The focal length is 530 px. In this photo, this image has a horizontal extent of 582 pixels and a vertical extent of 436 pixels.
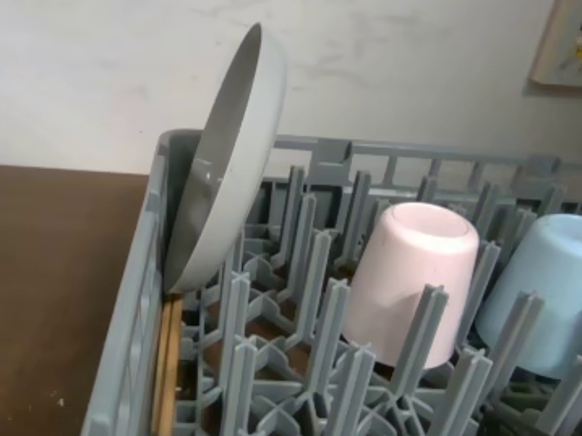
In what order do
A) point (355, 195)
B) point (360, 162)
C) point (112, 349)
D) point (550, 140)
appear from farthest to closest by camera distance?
1. point (550, 140)
2. point (360, 162)
3. point (355, 195)
4. point (112, 349)

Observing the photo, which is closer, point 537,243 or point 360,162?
point 537,243

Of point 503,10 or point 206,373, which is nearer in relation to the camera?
point 206,373

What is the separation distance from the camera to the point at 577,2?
572 mm

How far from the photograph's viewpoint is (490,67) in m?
0.603

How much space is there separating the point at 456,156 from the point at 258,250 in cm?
19.2

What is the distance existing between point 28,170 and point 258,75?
0.414m

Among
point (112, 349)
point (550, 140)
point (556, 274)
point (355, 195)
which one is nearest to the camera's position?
point (112, 349)

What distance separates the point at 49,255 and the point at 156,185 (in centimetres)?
15.8

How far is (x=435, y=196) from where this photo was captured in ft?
1.665

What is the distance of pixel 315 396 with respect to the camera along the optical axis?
314 millimetres

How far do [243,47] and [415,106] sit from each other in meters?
0.302

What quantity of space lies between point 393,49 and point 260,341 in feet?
1.232

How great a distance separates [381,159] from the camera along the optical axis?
505 mm

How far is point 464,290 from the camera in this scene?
32.2 cm

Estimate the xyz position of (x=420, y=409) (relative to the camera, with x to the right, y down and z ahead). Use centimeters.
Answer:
(7.5, 11.3, 31.8)

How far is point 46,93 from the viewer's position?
21.72 inches

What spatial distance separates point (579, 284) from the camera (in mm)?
327

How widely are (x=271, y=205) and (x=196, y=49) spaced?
19.7 cm

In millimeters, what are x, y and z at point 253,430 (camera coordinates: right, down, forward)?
(-21, 117, 285)

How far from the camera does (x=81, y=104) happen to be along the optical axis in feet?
1.846

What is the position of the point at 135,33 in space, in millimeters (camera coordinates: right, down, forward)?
(-163, -193, 540)

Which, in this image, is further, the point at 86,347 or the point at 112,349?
the point at 86,347
